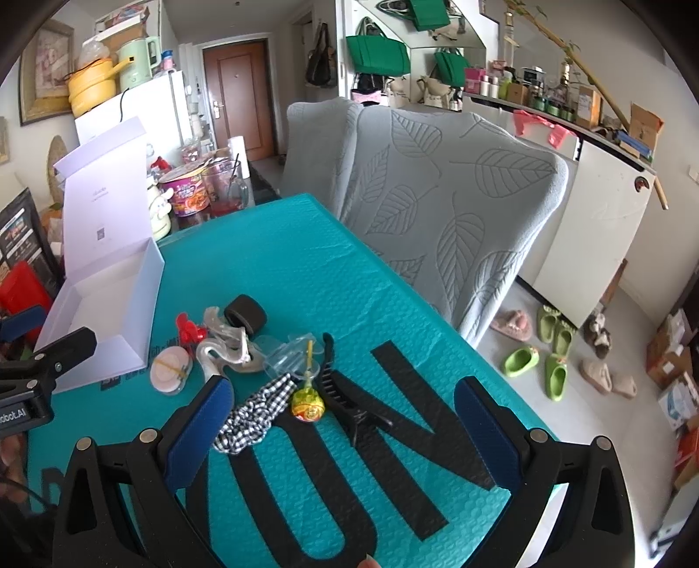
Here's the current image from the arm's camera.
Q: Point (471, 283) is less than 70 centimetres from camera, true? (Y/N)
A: Y
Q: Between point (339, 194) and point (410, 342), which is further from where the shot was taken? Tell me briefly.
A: Point (339, 194) sits farther back.
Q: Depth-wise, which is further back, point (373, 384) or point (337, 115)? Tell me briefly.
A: Point (337, 115) is farther.
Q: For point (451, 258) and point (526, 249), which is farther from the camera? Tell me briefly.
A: Point (451, 258).
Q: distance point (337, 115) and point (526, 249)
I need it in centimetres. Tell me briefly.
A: approx 67.5 centimetres
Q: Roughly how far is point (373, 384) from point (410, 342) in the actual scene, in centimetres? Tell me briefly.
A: 5.7 centimetres or so.
